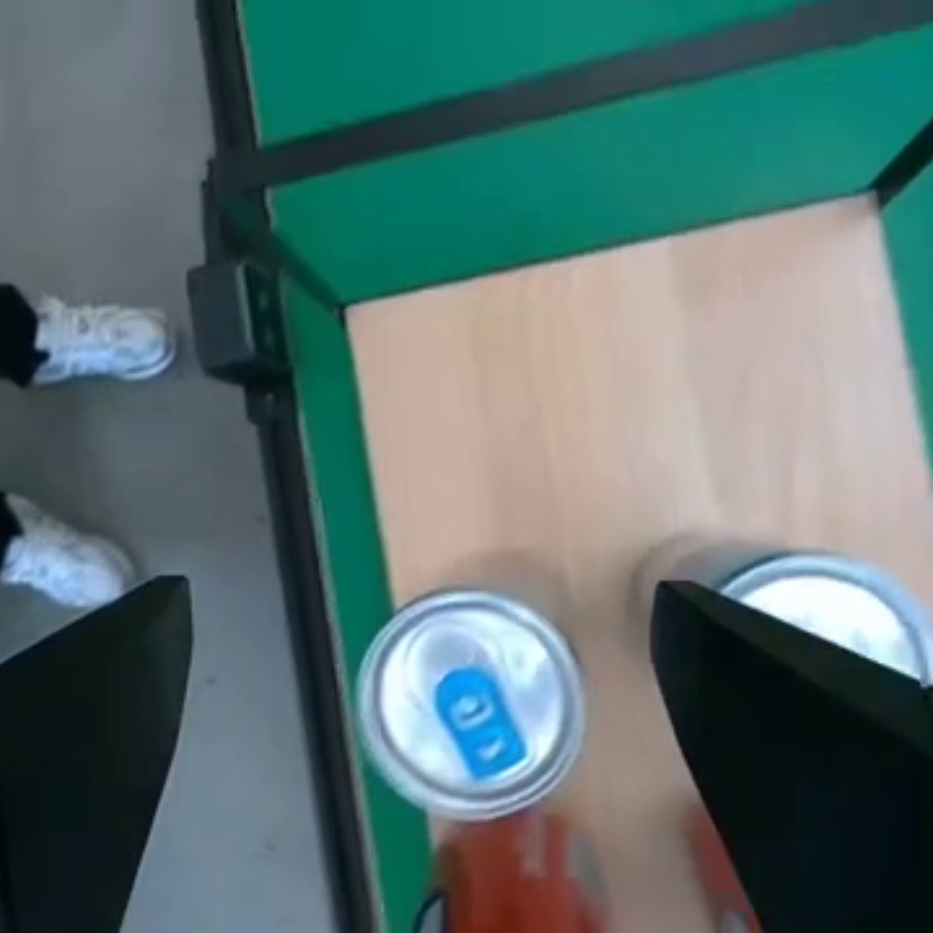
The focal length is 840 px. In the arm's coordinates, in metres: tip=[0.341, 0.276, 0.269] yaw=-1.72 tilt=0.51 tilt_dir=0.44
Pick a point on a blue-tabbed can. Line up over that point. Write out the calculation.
Blue-tabbed can: at (470, 706)
Going straight down, the gripper lands at: (543, 554)
Gap right in the picture ≈ -0.006 m
Gap up in the picture ≈ -0.027 m
Picture right, in the arm's axes = (cos(yaw), sin(yaw)) = (cos(-1.72), sin(-1.72)) = (-0.149, -0.989)
Picture up, in the arm's axes = (-sin(yaw), cos(yaw)) = (0.989, -0.149)
Move = gap right * picture right + gap up * picture up = -0.006 * (-0.149, -0.989) + (-0.027) * (0.989, -0.149) = (-0.026, 0.010) m
New position = tip + move = (0.341, 0.276) + (-0.026, 0.010) = (0.315, 0.286) m
Distance to move = sqrt((-0.026)^2 + 0.010^2) = 0.028 m
Lined up already (within 0.02 m)? 0.028 >= 0.02, so no
